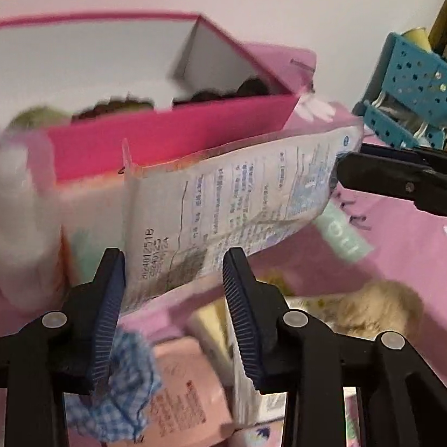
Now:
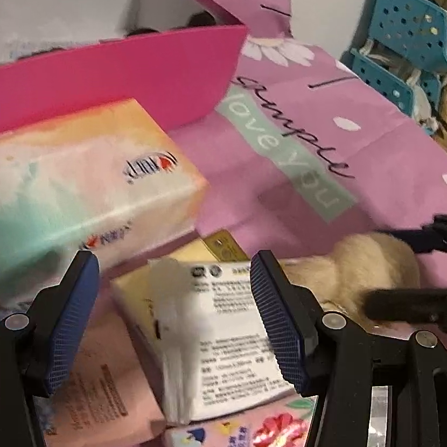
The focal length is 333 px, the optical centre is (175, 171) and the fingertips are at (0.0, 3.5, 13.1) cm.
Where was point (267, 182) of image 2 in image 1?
[302, 231]
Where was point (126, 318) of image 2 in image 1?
[205, 342]
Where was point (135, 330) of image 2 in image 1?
[211, 352]
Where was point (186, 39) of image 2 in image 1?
[244, 106]
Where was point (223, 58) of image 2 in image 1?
[274, 125]
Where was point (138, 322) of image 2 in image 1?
[215, 346]
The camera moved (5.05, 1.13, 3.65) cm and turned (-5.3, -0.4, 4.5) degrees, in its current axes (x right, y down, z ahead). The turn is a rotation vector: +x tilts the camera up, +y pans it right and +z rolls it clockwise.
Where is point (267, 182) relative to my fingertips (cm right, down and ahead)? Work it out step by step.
Match in image 1: (302, 231)
Lens distortion: too large to triangulate
Estimated depth: about 25.7 cm
Right of the camera: about 7.4 cm
Down from the camera: about 0.9 cm
Offset = (right, down, depth) - fingertips = (7.4, 0.9, 25.7) - (0.0, 3.5, 13.1) = (7.4, -2.6, 12.6) cm
Between the fingers? no
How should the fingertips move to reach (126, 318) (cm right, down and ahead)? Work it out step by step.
Match in image 1: (205, 342)
Lens distortion: too large to triangulate
Estimated depth: about 15.8 cm
Right of the camera: about -2.5 cm
Down from the camera: about 7.5 cm
Offset = (right, down, depth) - fingertips = (-2.5, 7.5, 15.8) - (0.0, 3.5, 13.1) = (-2.5, 4.0, 2.7) cm
Between the fingers? no
